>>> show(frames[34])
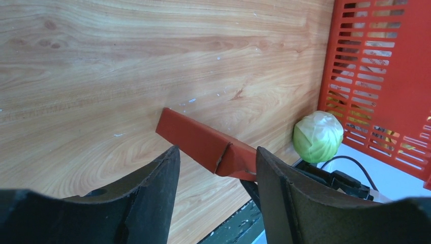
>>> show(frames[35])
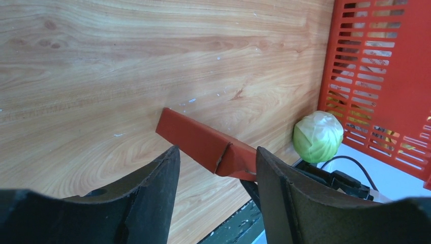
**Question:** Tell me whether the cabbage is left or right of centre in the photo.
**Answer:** right

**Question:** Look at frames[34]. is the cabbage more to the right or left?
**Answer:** right

